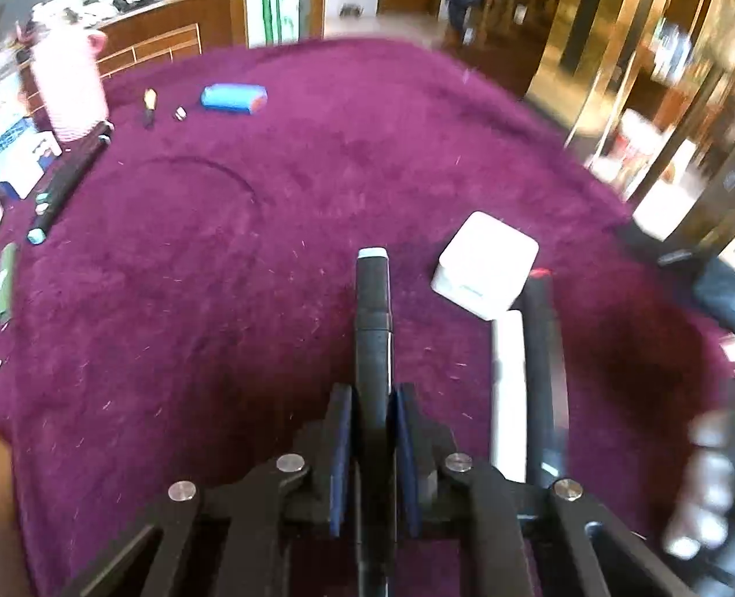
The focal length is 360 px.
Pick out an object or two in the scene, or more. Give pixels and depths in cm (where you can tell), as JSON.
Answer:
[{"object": "white plug adapter", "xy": [485, 272], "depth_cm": 18.3}, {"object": "long black pen", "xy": [70, 180]}, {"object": "white stick", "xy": [510, 385], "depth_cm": 16.2}, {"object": "pink basket", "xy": [70, 84]}, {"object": "blue case", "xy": [233, 99], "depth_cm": 30.8}, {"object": "long black marker", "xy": [372, 316], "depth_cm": 12.4}]

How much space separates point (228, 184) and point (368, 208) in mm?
109

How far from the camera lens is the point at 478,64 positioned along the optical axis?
226.8 centimetres

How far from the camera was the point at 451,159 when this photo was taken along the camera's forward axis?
0.282 metres

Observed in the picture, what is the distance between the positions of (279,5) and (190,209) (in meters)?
1.156

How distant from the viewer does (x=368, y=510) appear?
9.3 cm

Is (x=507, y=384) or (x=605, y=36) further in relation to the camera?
(x=605, y=36)

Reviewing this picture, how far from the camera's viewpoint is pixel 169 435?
0.468 ft

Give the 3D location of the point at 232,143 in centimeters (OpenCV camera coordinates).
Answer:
(-12.0, -13.8, 27.9)

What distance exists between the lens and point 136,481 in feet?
0.415

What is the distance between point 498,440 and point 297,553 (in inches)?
4.08

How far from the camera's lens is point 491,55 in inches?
90.95

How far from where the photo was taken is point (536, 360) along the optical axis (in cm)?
16.8

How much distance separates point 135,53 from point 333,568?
1188mm

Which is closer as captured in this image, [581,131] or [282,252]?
[282,252]

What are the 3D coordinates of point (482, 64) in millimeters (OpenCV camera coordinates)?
(899, -1844, 2253)

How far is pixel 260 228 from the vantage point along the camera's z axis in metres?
0.221

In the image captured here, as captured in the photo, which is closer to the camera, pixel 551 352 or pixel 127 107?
pixel 551 352
